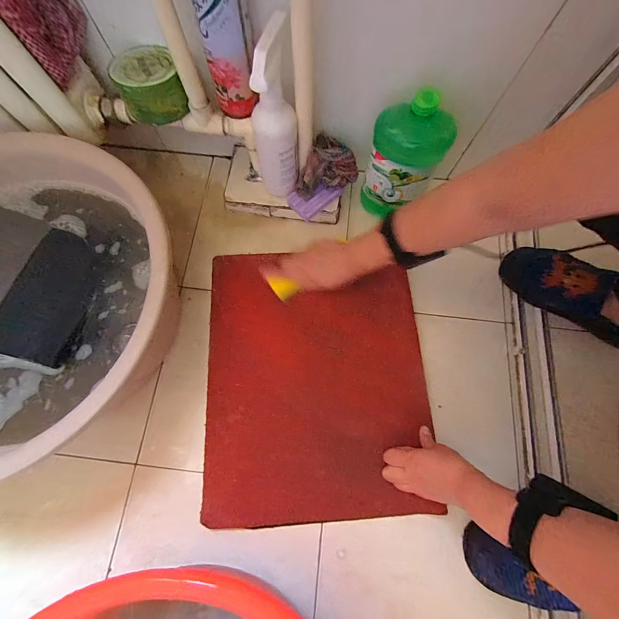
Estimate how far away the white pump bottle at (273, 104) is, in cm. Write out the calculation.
Edge pixels: (266, 24), (285, 198)
Physical span ≈ 26.8 cm
Span in the image = √((285 - 266)² + (198 - 24)²) = 175 px
Focal length ≈ 280 px
Depth = focal length × physical span / span in the image = 280 × 26.8 / 175 = 42.9 cm
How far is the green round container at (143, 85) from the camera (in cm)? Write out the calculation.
Edge pixels: (132, 47), (164, 125)
Physical span ≈ 12.4 cm
Span in the image = √((164 - 132)² + (125 - 47)²) = 84 px
Depth = focal length × physical span / span in the image = 280 × 12.4 / 84 = 41.3 cm
